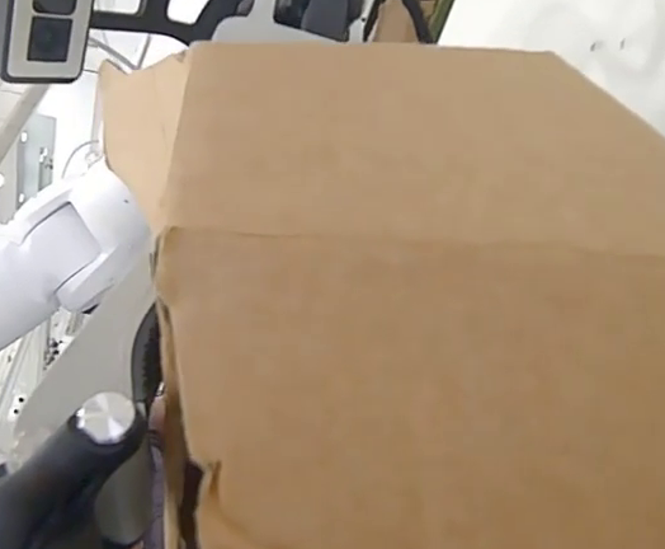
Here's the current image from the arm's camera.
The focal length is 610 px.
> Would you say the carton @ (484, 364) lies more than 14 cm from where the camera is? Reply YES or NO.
NO
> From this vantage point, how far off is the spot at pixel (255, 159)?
8.9 cm
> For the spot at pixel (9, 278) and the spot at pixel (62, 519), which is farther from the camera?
the spot at pixel (9, 278)
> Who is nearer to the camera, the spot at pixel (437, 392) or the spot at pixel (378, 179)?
the spot at pixel (437, 392)
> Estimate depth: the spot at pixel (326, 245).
7.5 cm
